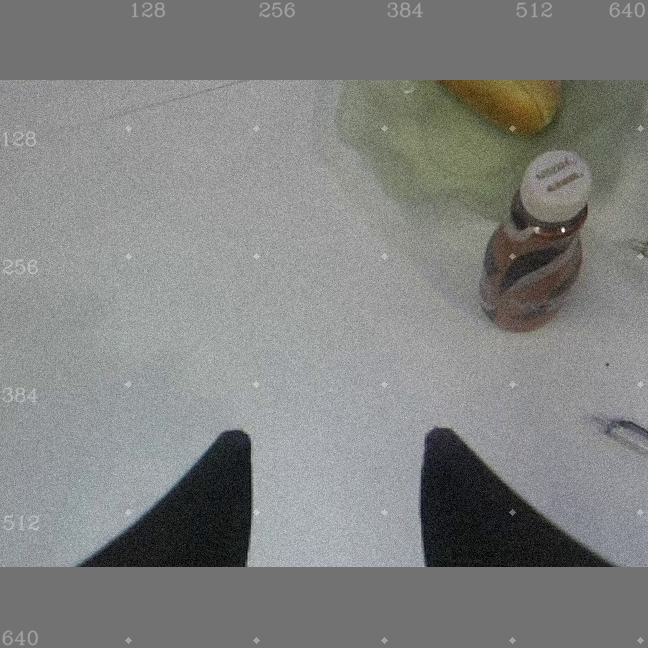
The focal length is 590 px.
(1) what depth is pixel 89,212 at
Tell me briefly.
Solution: About 53.5 centimeters from the camera.
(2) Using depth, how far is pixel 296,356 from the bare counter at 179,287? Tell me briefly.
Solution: They're about 12.0 centimeters apart.
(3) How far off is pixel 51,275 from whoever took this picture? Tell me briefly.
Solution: That's 52.2 centimeters.
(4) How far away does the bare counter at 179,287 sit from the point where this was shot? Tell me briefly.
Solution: Roughly 49.3 centimeters.
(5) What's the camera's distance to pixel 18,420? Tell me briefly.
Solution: Somewhere near 48.4 centimeters.
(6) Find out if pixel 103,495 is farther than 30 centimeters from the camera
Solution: yes
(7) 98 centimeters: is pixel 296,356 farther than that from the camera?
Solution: no
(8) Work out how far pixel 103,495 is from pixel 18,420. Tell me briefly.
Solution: They're about 10.1 centimeters apart.
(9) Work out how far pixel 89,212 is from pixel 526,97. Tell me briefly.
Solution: Around 37.7 centimeters.
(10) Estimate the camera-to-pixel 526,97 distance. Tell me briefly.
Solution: I'd estimate 42.9 centimeters.
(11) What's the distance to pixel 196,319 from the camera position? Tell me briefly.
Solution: Roughly 48.1 centimeters.
